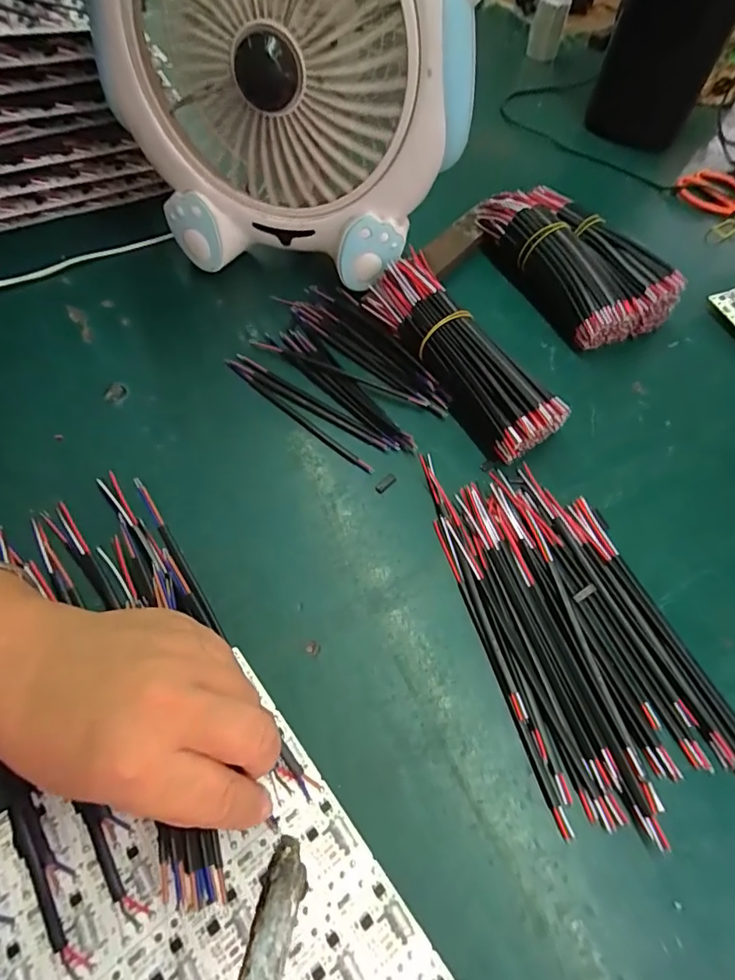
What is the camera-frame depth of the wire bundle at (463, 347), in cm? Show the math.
Edge pixels: (378, 279), (538, 443)
True size across the line of sight ≈ 16.9 cm
Apparent size = √((538 − 378)² + (443 − 279)²) = 229 px
Focal length ≈ 490 px
Distance = focal length × true size ÷ apparent size = 490 × 16.9 ÷ 229 = 36.2 cm
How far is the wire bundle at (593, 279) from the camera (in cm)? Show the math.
Edge pixels: (480, 204), (659, 328)
True size across the line of sight ≈ 18.7 cm
Apparent size = √((659 − 480)² + (328 − 204)²) = 218 px
Distance = focal length × true size ÷ apparent size = 490 × 18.7 ÷ 218 = 42.0 cm
